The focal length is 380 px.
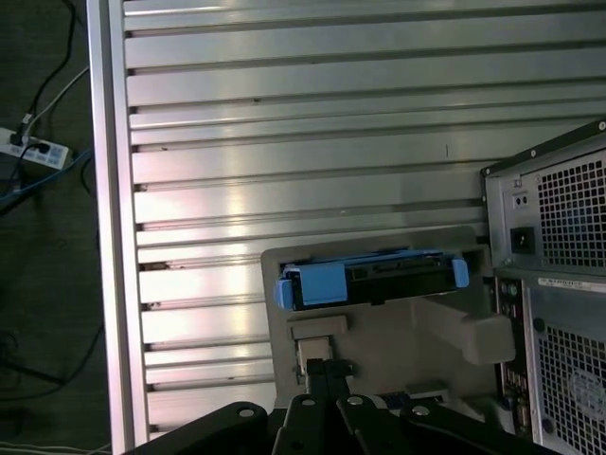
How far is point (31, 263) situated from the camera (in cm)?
117.5

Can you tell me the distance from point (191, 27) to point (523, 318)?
427 mm

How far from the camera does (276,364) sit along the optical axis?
36.5 centimetres

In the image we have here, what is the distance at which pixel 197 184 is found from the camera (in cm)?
38.1

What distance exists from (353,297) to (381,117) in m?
0.233

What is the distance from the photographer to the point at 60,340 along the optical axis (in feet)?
3.834

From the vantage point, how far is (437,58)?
15.40 inches

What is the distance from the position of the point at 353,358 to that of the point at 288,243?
0.427ft

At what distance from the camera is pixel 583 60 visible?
0.395 m

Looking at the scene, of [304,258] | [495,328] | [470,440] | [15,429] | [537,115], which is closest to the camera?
[470,440]

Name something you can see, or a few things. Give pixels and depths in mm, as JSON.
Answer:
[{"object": "disk", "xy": [380, 281], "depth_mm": 224}]

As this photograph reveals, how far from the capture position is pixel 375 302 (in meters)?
0.223

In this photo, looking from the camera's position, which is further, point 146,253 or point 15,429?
point 15,429

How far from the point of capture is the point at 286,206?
38.1 centimetres

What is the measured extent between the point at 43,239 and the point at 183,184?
3.491 ft

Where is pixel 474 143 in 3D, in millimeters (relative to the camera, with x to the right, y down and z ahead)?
(181, -92, 388)

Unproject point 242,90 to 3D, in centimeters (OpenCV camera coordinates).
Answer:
(-6.0, -14.5, 38.6)
